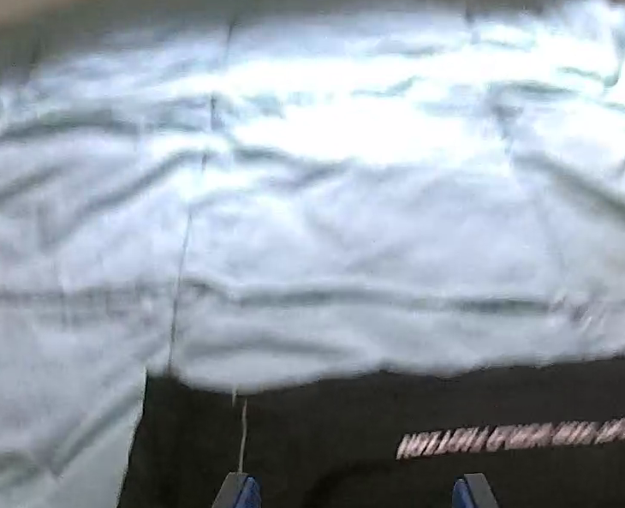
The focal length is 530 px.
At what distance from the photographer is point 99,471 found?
1.283 feet

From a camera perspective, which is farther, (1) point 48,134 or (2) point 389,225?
(1) point 48,134

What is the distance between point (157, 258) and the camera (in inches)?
21.40

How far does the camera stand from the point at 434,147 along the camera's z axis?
0.64 m

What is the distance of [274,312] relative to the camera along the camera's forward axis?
1.619ft

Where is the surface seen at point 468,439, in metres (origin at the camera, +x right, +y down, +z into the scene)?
(0.097, 0.114, 0.302)

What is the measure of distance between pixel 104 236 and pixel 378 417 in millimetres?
394

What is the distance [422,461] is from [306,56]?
65.9 centimetres

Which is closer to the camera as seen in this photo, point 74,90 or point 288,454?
point 288,454

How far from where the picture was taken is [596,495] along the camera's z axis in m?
0.27

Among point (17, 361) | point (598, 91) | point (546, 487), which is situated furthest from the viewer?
point (598, 91)

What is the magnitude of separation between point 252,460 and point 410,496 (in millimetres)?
110

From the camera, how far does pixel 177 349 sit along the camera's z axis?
469 mm

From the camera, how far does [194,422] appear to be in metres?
0.35

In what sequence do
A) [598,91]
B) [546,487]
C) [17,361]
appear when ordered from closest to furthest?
[546,487] → [17,361] → [598,91]

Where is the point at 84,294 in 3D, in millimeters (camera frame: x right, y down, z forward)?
(-240, 35, 517)

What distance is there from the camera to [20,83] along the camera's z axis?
2.734ft

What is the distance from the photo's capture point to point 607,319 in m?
0.47

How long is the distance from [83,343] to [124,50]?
22.86 inches

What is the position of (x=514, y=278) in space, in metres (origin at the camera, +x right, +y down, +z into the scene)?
(0.203, 0.021, 0.504)

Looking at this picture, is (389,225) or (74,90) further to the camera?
(74,90)

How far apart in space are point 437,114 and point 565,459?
510 mm

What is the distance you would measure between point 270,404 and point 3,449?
0.896ft
